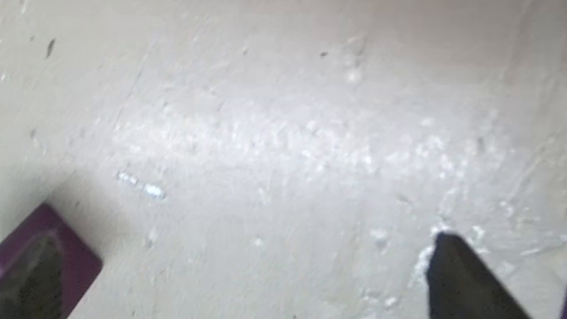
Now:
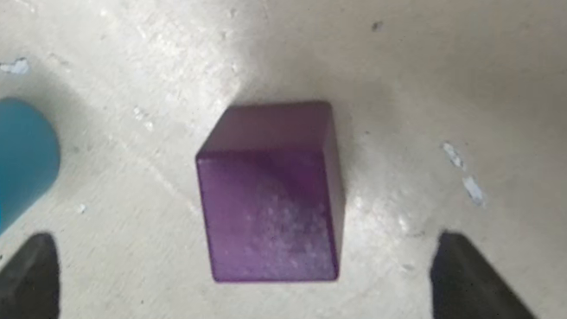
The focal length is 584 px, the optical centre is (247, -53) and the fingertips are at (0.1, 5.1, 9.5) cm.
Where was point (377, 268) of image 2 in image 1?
[150, 285]
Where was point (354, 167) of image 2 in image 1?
[93, 232]
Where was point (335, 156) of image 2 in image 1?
[75, 233]
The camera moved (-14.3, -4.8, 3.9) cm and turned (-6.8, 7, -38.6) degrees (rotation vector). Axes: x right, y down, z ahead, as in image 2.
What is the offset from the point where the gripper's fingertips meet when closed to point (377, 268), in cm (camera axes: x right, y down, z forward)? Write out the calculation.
In image 1: (150, 285)
Lens distortion: small
With the camera's turn undone = (150, 285) rotated by (6.8, -7, 38.6) degrees = (-83, 62)
Parallax in x = -83 - 377 = -460 px
Pixels from centre = -83 - 247 = -330 px
Depth = (focal length · move right - pixels from centre · move ahead) / parallax = (584 · (-14.3) - (-330) · 3.9) / (-460) = (-8351.2 - (-1287)) / (-460) = -7064.2 / (-460) = 15.4 cm
Right of the camera ≈ 3.4 cm
Down from the camera ≈ 8.0 cm
From the fingertips = (right, down, depth) - fingertips = (3.4, 8.0, 15.4) - (0.1, 5.1, 9.5) = (3.3, 2.9, 5.9) cm
Between the fingers? no
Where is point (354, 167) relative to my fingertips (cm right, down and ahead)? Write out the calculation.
In image 1: (93, 232)
Lens distortion: small
With the camera's turn undone = (93, 232) rotated by (6.8, -7, 38.6) degrees = (-101, -13)
Parallax in x = -101 - 354 = -455 px
Pixels from centre = -101 - 247 = -348 px
Depth = (focal length · move right - pixels from centre · move ahead) / parallax = (584 · (-14.3) - (-348) · 3.9) / (-455) = (-8351.2 - (-1357.2)) / (-455) = -6994 / (-455) = 15.4 cm
Right of the camera ≈ 2.8 cm
Down from the camera ≈ 5.4 cm
From the fingertips = (right, down, depth) - fingertips = (2.8, 5.4, 15.4) - (0.1, 5.1, 9.5) = (2.7, 0.3, 5.9) cm
Between the fingers? no
